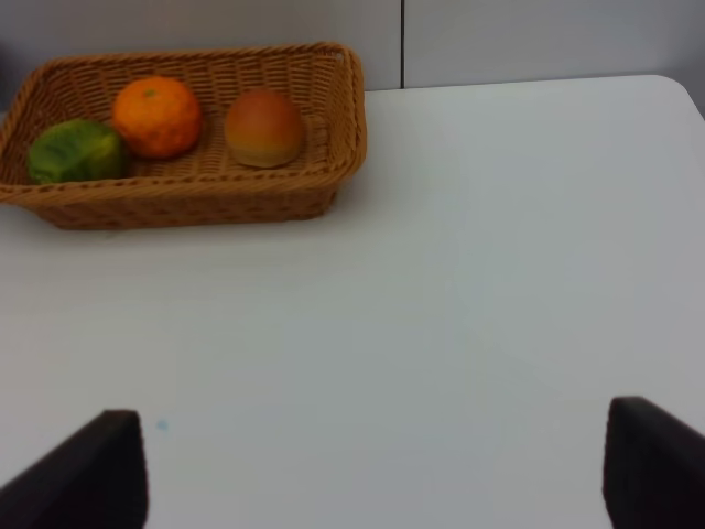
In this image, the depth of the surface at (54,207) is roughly 0.52 m.
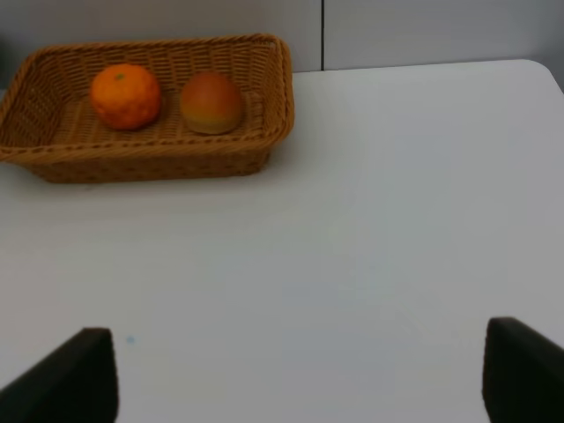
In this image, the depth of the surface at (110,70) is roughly 0.57 m.
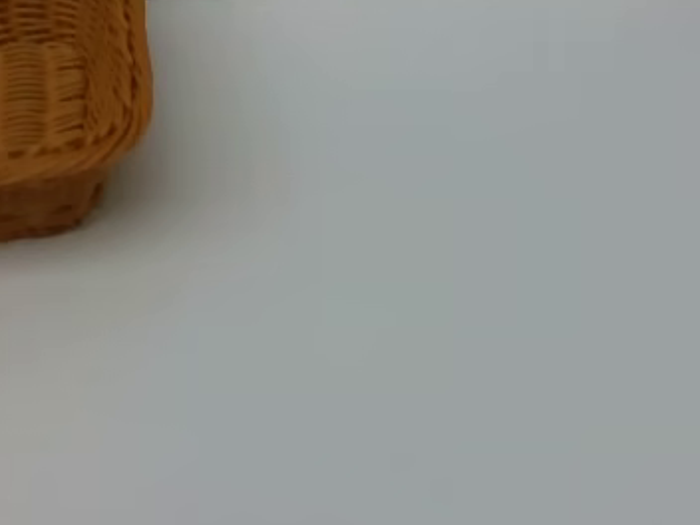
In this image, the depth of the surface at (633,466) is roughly 0.45 m.
